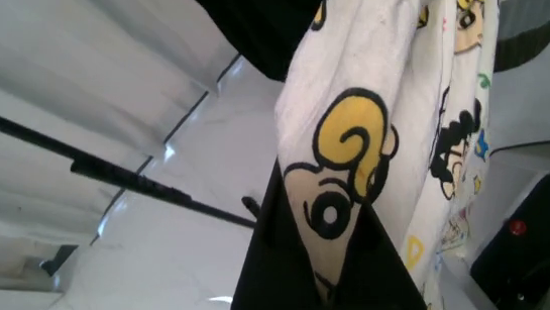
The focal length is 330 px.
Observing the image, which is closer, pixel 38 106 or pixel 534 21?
pixel 534 21

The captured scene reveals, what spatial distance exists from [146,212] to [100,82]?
610 millimetres

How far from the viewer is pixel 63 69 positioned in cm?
119.1

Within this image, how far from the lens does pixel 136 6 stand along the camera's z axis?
3.991ft

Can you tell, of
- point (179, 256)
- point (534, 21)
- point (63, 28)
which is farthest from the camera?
point (179, 256)

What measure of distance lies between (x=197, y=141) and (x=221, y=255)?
559mm

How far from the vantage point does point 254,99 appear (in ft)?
4.870

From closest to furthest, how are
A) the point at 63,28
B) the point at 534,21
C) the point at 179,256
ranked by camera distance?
the point at 534,21, the point at 63,28, the point at 179,256

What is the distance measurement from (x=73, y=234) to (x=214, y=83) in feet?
3.162

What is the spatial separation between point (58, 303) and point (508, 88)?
2074mm

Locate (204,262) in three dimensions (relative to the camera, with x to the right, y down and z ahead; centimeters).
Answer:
(-27.3, 41.8, 128.1)

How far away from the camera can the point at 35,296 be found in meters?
1.517

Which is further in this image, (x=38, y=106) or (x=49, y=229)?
(x=49, y=229)

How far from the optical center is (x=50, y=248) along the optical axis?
1.604 meters

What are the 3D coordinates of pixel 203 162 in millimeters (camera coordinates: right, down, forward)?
(-321, 33, 1490)

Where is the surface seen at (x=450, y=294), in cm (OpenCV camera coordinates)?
(36.0, 28.6, 66.0)

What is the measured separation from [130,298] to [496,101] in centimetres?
154.7

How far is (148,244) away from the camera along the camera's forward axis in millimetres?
1450

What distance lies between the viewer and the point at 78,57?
1196 mm

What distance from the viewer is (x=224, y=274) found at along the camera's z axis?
48.02 inches

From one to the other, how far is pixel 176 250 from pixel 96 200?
0.545 m

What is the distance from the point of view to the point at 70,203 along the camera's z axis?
4.968ft

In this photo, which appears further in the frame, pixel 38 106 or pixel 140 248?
pixel 140 248
